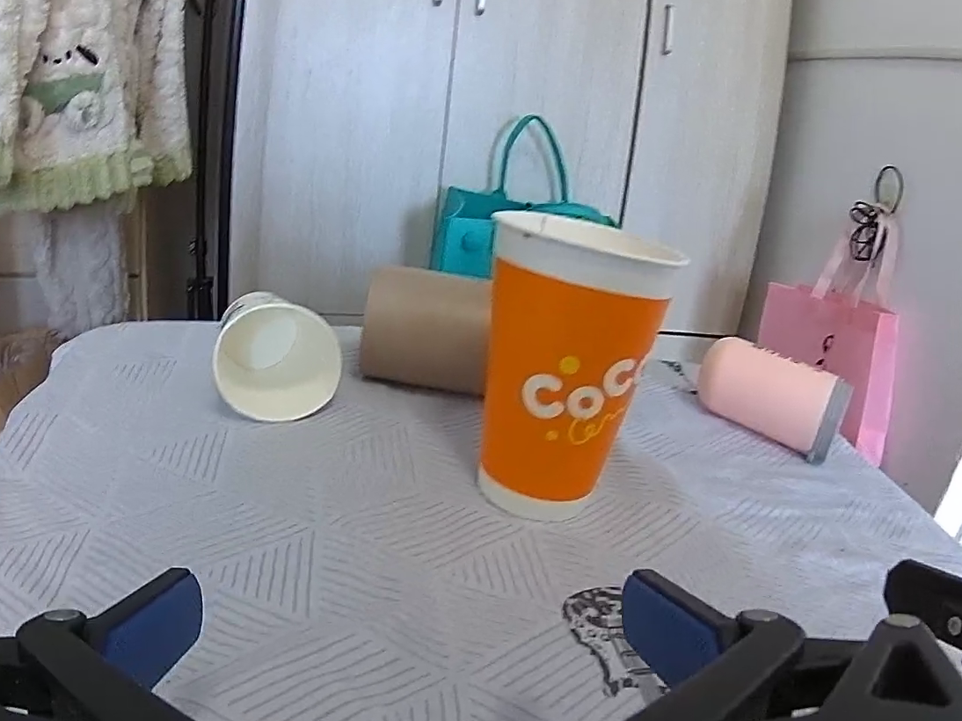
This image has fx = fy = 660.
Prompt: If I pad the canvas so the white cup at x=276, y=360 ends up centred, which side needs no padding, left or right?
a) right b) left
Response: a

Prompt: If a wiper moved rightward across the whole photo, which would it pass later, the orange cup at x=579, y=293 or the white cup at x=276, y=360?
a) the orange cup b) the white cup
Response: a

